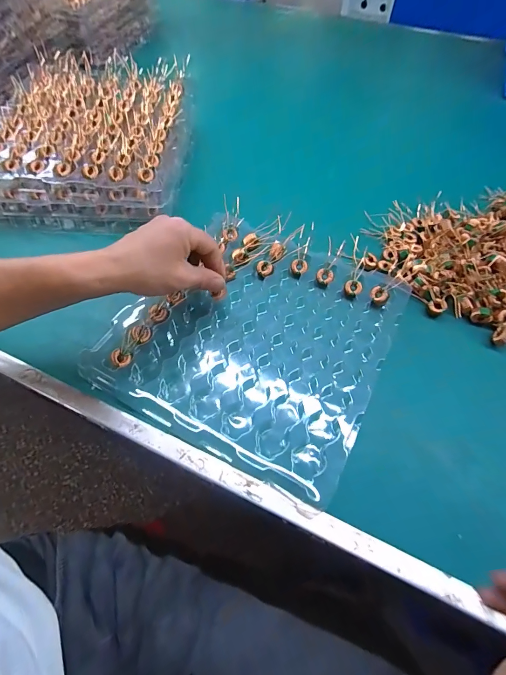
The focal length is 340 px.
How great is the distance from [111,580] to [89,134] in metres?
0.573

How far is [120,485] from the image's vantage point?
0.956 meters

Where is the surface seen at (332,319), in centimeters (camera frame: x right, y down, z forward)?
(9.6, -2.2, 40.7)

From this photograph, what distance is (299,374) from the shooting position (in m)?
0.365

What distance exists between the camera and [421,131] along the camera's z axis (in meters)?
0.968

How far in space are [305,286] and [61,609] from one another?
0.421 meters

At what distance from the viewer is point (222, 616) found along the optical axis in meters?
0.331

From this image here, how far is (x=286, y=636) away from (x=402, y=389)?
0.267 m

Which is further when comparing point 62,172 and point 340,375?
point 62,172

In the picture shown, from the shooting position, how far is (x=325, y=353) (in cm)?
38.1

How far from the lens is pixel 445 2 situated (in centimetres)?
169.3

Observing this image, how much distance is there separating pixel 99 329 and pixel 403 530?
36.6 cm

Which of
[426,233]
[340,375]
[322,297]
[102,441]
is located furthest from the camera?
[102,441]

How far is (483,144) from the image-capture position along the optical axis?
2.967 feet

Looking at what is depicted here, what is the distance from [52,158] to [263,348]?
1.312 feet

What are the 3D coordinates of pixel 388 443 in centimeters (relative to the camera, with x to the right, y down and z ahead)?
(13.7, 10.8, 34.3)

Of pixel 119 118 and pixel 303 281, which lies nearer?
pixel 303 281

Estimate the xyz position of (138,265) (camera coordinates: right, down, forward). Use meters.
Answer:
(-0.105, -0.065, 0.308)

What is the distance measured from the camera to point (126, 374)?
35.7 centimetres

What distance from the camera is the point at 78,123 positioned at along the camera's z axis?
501mm

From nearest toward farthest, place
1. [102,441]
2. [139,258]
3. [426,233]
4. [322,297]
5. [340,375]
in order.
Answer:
[139,258]
[340,375]
[322,297]
[426,233]
[102,441]

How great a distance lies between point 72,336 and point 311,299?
28.7 centimetres

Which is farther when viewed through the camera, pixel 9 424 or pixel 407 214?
pixel 9 424
